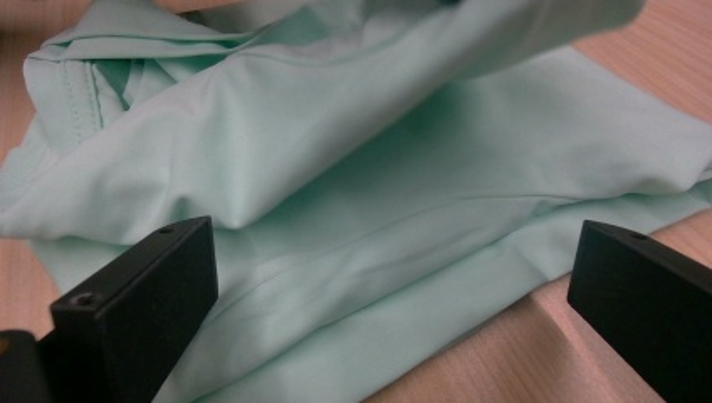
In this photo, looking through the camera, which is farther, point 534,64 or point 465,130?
point 534,64

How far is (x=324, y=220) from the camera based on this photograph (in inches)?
3.75

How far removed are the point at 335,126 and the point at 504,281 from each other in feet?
0.192

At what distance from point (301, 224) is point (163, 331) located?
0.134ft

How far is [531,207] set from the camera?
0.310 feet

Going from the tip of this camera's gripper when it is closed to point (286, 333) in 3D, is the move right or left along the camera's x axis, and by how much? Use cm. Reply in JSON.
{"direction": "left", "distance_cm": 2.4}

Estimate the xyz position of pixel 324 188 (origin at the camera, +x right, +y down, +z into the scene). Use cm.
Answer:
(-0.8, -0.3, 10.0)

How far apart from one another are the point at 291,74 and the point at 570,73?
0.323ft

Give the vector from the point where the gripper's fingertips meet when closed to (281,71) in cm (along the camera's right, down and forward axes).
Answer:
(-3.2, -4.7, 0.1)

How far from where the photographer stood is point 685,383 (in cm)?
5.7

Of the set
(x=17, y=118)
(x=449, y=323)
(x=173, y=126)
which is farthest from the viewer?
(x=17, y=118)

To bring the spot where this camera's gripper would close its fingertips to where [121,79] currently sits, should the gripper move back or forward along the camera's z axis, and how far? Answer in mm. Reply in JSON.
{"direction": "forward", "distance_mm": 23}

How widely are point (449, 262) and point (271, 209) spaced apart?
0.048 metres

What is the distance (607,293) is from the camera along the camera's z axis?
72mm

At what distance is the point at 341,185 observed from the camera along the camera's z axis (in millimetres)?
100

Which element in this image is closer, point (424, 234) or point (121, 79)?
point (424, 234)

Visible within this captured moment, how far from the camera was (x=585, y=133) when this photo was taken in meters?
0.107

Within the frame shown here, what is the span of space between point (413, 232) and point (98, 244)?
0.083 m

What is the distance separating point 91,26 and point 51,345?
142 mm

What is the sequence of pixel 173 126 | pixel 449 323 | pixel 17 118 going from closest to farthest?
1. pixel 449 323
2. pixel 173 126
3. pixel 17 118

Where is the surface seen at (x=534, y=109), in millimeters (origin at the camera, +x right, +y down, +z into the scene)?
(56, -29, 114)

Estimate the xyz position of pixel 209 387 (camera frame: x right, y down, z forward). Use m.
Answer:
(-0.032, 0.040, 0.078)

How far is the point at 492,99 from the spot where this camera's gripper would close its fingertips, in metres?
0.053

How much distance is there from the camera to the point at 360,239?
9.2 centimetres

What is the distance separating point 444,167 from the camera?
0.338 ft

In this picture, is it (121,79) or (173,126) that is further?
(121,79)

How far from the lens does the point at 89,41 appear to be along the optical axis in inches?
5.47
